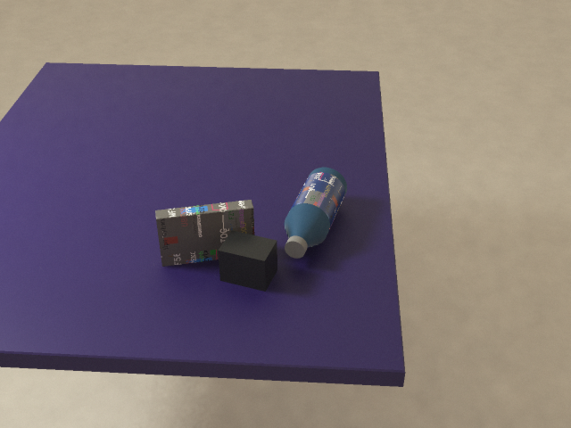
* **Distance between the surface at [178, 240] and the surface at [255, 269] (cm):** 12.2
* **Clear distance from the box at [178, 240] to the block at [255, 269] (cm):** 0.5
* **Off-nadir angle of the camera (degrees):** 54
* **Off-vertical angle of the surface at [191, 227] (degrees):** 0
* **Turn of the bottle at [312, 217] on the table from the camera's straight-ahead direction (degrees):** 18
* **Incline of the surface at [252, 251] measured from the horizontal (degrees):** 0
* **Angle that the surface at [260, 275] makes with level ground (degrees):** 90
